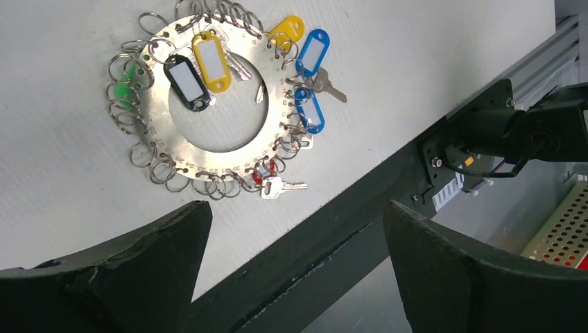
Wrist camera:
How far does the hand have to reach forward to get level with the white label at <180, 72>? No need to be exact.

~5 inches

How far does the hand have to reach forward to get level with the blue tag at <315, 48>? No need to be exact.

~8 inches

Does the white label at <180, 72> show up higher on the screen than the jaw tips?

yes

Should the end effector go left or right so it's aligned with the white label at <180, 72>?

left

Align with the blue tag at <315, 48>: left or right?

right

